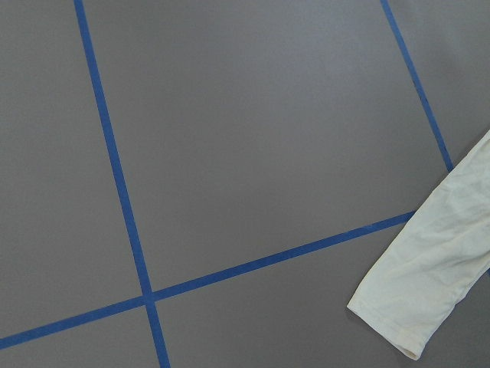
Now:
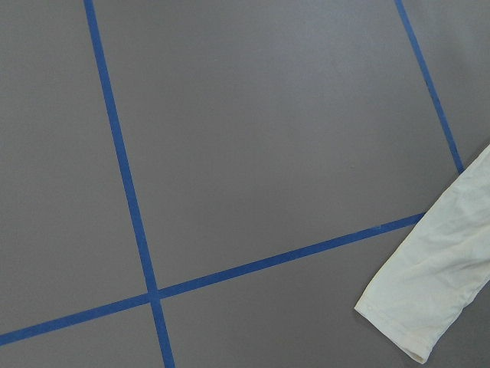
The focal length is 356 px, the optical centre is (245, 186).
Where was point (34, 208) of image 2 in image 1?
[29, 215]
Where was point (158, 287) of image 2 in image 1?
[153, 290]
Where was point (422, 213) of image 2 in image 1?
[412, 211]
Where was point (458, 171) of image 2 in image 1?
[448, 169]
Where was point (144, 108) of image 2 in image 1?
[136, 114]
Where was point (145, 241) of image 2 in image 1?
[139, 244]
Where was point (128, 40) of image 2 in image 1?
[119, 48]
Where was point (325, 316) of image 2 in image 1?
[318, 315]
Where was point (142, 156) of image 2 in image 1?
[135, 161]
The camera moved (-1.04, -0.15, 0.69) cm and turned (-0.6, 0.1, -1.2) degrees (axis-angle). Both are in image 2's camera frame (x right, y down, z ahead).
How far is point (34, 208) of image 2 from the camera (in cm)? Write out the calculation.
In image 1: (29, 215)
Lens distortion: small
Corrected for the turn = (29, 215) rotated by (0.6, -0.1, 1.2) degrees = (28, 207)
Parallax in x = 28 - 34 = -6 px, too small to triangulate
Depth by eye ≈ 36.4 cm
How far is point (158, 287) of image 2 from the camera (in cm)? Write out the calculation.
In image 1: (153, 290)
Lens distortion: small
Corrected for the turn = (153, 290) rotated by (0.6, -0.1, 1.2) degrees = (150, 284)
Parallax in x = 150 - 158 = -8 px, too small to triangulate
Depth by eye ≈ 36.9 cm
